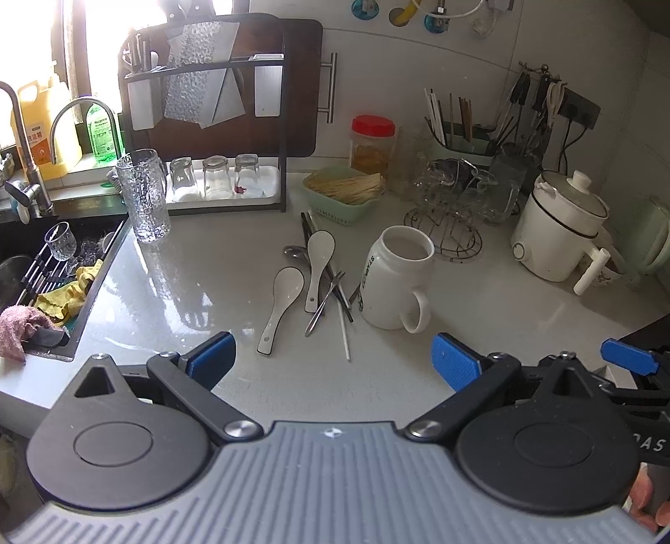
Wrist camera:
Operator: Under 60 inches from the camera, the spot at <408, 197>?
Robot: yes
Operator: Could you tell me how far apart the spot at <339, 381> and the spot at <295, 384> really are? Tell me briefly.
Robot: Approximately 2.1 inches.
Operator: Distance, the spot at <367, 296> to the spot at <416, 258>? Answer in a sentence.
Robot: It's about 3.2 inches.
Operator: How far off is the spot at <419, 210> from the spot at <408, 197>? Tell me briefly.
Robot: approx 2.1 inches
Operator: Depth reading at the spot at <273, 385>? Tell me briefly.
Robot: Depth: 14.0 inches.
